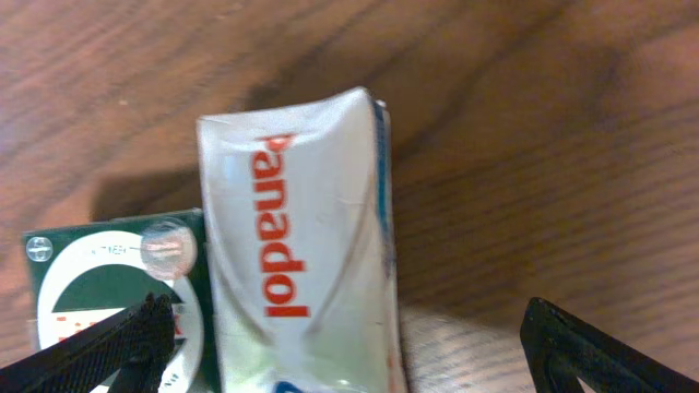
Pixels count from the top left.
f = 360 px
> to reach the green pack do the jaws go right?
No
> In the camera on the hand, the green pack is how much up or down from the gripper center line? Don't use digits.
Up one centimetre
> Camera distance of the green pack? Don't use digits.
Ten centimetres
